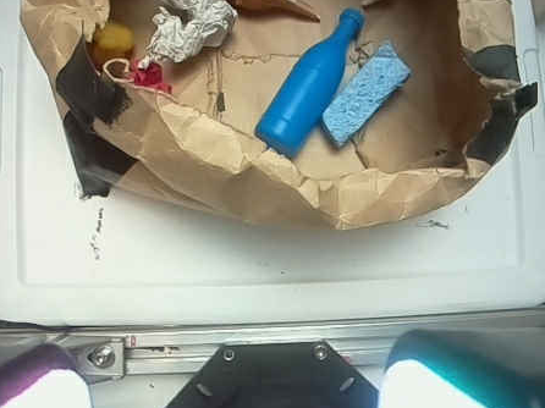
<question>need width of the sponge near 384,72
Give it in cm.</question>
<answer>Around 2.6 cm across.</answer>
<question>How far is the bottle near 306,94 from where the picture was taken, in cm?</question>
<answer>Around 26.4 cm.</answer>
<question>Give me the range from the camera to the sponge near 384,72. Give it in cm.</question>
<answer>Close to 26.9 cm.</answer>
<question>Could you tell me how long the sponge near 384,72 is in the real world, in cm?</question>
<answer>Roughly 7.0 cm at its longest.</answer>
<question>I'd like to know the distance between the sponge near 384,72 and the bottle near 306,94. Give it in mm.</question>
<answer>roughly 58 mm</answer>
